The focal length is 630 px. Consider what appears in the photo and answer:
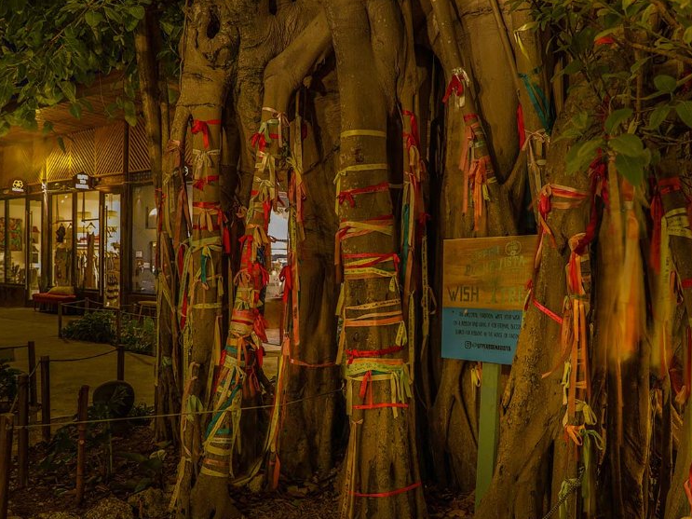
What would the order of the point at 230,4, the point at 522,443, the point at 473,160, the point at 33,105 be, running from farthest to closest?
1. the point at 33,105
2. the point at 230,4
3. the point at 473,160
4. the point at 522,443

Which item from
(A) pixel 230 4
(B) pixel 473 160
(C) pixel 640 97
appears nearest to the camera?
(C) pixel 640 97

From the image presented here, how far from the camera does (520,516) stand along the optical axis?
287 centimetres

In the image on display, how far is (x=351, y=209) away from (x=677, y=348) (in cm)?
182

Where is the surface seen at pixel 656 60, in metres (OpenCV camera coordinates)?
(1.38, -0.89, 2.79)

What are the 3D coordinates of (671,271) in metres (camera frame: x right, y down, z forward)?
(1.50, 0.06, 2.87)

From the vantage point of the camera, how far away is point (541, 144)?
3266 mm

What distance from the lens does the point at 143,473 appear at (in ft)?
14.2

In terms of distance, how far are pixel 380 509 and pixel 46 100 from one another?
4410 mm

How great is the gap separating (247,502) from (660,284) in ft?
8.85

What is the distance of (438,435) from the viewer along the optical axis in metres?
3.86

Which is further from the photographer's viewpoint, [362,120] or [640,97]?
[362,120]

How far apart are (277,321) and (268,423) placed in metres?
6.73

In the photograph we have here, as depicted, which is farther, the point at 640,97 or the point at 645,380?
the point at 645,380

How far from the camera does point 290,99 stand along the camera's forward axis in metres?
4.13

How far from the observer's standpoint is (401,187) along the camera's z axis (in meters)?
3.89

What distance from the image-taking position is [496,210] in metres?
3.46

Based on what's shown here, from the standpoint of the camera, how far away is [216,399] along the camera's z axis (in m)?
3.76

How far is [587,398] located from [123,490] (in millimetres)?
3036

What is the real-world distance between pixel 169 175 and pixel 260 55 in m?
1.04

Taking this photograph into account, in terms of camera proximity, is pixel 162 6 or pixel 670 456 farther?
pixel 162 6

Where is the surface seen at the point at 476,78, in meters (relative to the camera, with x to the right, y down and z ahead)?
(0.76, -1.06, 3.67)

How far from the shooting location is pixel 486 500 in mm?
2928
